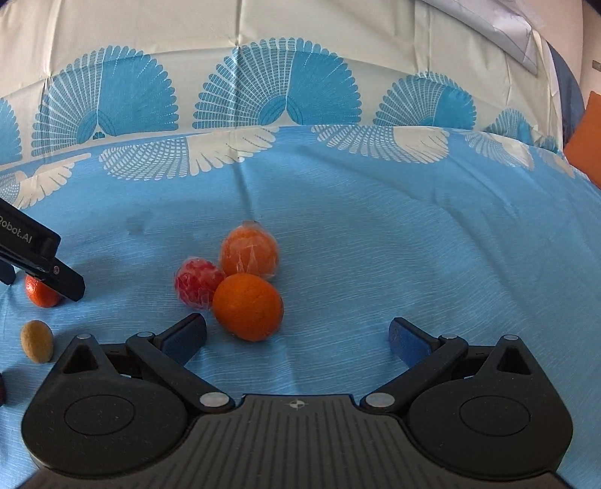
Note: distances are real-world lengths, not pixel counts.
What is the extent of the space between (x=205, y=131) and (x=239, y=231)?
0.924ft

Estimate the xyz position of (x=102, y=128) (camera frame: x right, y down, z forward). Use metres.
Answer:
(-0.296, -0.187, 0.320)

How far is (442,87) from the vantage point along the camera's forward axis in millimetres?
425

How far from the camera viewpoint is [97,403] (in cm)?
4.6

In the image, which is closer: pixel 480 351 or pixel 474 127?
pixel 480 351

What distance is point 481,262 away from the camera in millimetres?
177

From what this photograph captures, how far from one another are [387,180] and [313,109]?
0.207 m

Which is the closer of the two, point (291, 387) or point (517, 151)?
point (291, 387)

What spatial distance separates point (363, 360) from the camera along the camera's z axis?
0.431 ft

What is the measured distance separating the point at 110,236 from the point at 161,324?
109mm

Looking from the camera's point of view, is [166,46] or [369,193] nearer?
[369,193]

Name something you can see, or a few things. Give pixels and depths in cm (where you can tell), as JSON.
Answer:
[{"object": "orange cushion", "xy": [586, 139]}, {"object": "orange mandarin", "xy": [248, 307], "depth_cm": 12.8}, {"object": "red wrapped fruit", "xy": [198, 283], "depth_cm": 14.7}, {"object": "wrapped peeled mandarin", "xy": [250, 256], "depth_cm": 15.5}, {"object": "small tan fruit", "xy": [36, 341]}]

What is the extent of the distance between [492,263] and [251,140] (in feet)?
1.042

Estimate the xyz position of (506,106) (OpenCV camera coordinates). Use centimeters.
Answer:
(50.4, -35.0, 47.3)

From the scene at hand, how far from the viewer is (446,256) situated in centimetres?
18.9

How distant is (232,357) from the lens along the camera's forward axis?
0.429 ft

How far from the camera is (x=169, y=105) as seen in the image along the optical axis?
34.3cm

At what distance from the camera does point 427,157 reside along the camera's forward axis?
0.354 meters
